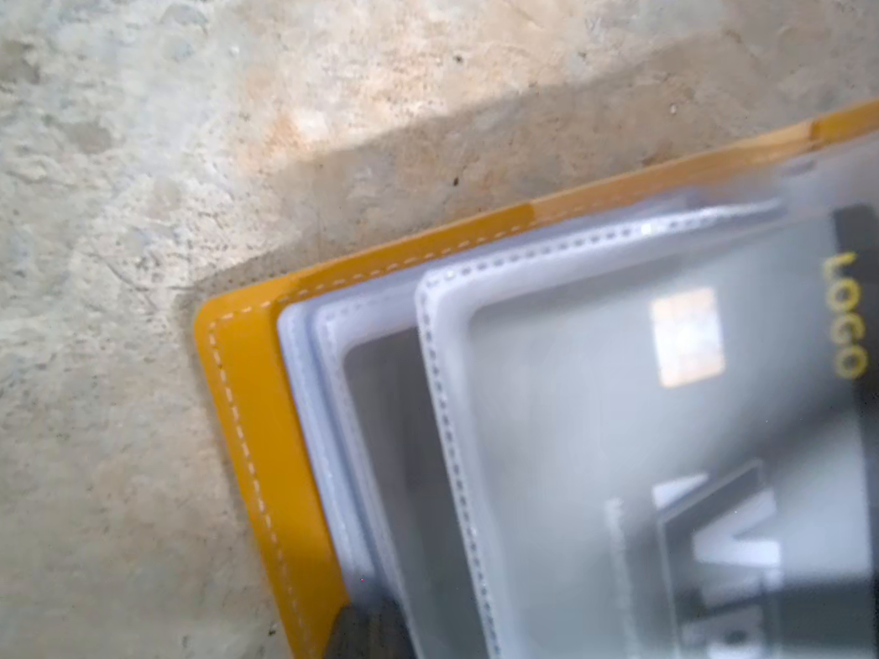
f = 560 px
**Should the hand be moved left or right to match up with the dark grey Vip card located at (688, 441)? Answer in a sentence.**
Measured against the claw, the dark grey Vip card located at (688, 441) lies right.

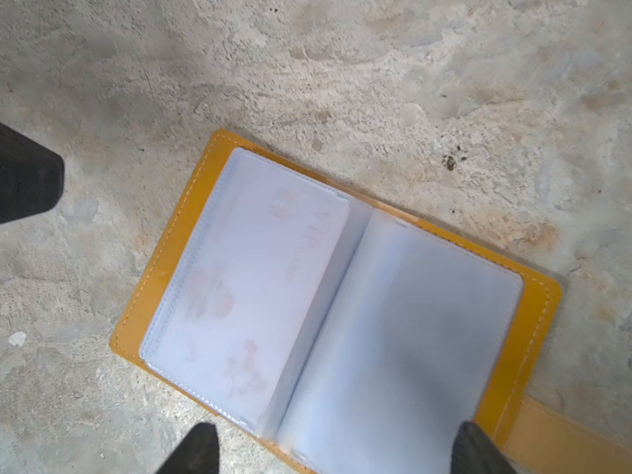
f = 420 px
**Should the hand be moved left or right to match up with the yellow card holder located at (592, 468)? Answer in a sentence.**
Measured against the claw, the yellow card holder lies right.

